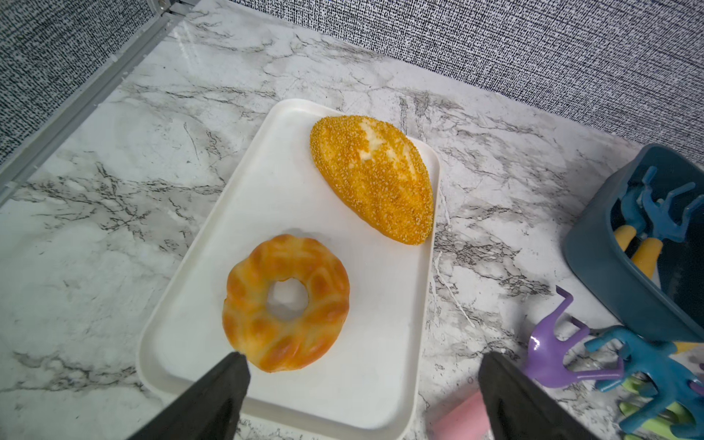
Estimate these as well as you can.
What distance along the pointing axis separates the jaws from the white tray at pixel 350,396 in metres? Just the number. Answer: 0.058
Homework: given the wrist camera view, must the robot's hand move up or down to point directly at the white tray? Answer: down
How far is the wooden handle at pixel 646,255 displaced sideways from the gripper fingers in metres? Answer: 0.325 right
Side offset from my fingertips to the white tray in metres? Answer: 0.008 left
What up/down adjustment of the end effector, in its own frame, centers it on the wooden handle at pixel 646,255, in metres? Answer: 0.068 down
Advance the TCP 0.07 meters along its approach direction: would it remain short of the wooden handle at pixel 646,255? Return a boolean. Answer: true
